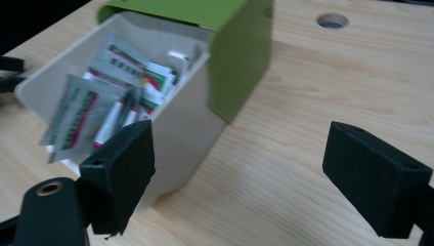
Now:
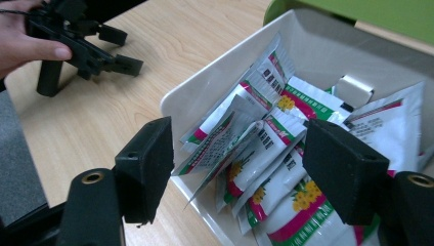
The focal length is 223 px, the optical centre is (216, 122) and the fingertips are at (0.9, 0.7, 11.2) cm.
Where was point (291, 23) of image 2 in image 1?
[122, 22]
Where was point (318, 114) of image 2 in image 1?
[160, 82]
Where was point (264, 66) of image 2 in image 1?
[108, 56]
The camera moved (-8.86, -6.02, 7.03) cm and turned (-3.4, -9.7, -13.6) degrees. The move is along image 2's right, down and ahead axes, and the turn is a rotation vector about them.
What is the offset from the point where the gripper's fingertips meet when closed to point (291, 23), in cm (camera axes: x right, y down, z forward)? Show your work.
Same point in image 1: (122, 22)
Lens distortion: small
Corrected for the turn = (122, 22) rotated by (3.4, 9.7, 13.6) degrees = (188, -4)
Parallax in x = 188 − 291 = -103 px
Pixels from centre = 188 − 216 = -28 px
Depth = (focal length × move right − pixels from centre × move ahead) ÷ parallax = (223 × (-8.86) − (-28) × 7.03) ÷ (-103) = (-1975.78 − (-196.84)) ÷ (-103) = -1778.94 ÷ (-103) = 17.3 cm
Right of the camera = (x − centre x) × depth ÷ focal length = (291 − 216) × 17.3 ÷ 223 = 5.8 cm
Down from the camera = (y − centre y) × depth ÷ focal length = (23 − 122) × 17.3 ÷ 223 = -7.7 cm
From the fingertips = (right, down, depth) − fingertips = (5.8, -7.7, 17.3) − (0.9, 0.7, 11.2) = (4.9, -8.4, 6.1) cm
If I closed now, would that point be between the fingertips? no
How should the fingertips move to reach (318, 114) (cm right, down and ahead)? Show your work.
Same point in image 1: (160, 82)
Lens distortion: small
Corrected for the turn = (160, 82) rotated by (3.4, 9.7, 13.6) degrees = (210, 62)
Parallax in x = 210 − 318 = -108 px
Pixels from centre = 210 − 216 = -6 px
Depth = (focal length × move right − pixels from centre × move ahead) ÷ parallax = (223 × (-8.86) − (-6) × 7.03) ÷ (-108) = (-1975.78 − (-42.18)) ÷ (-108) = -1933.6 ÷ (-108) = 17.9 cm
Right of the camera = (x − centre x) × depth ÷ focal length = (318 − 216) × 17.9 ÷ 223 = 8.2 cm
Down from the camera = (y − centre y) × depth ÷ focal length = (114 − 122) × 17.9 ÷ 223 = -0.6 cm
From the fingertips = (right, down, depth) − fingertips = (8.2, -0.6, 17.9) − (0.9, 0.7, 11.2) = (7.3, -1.3, 6.7) cm
If I closed now, would that point be between the fingertips? no
